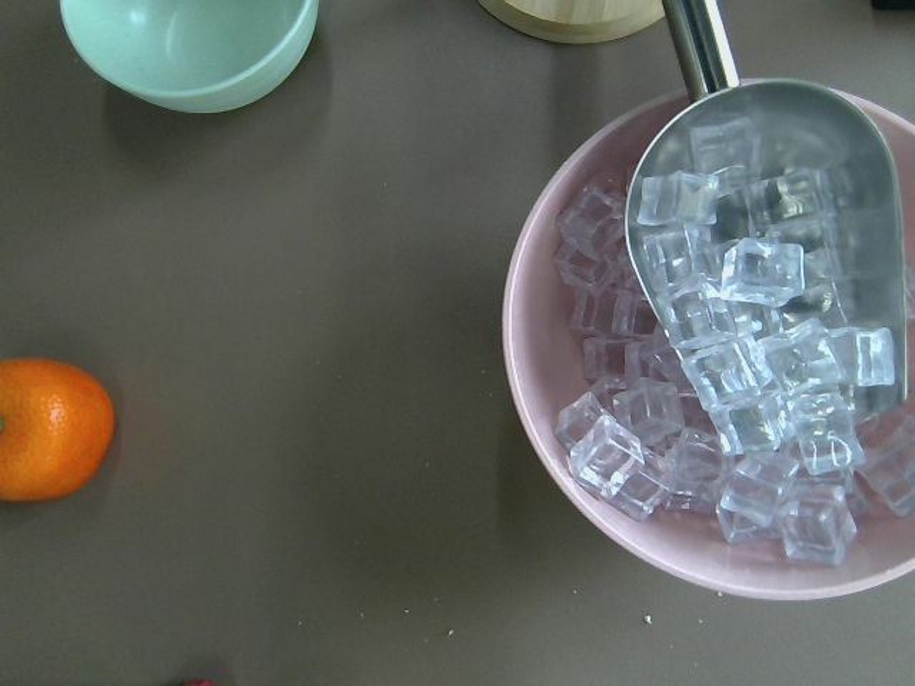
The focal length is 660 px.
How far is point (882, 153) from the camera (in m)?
0.241
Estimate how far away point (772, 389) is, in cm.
25.7
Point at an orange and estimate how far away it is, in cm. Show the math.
Pixel: (55, 408)
Opposite edges: (57, 362), (57, 496)
Span in pixels = 496 - 362 = 134 px
Real span ≈ 6.8 cm
Distance from the camera = focal length × real span / span in pixels = 660 × 6.8 / 134 = 33.5 cm
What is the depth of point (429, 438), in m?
0.351
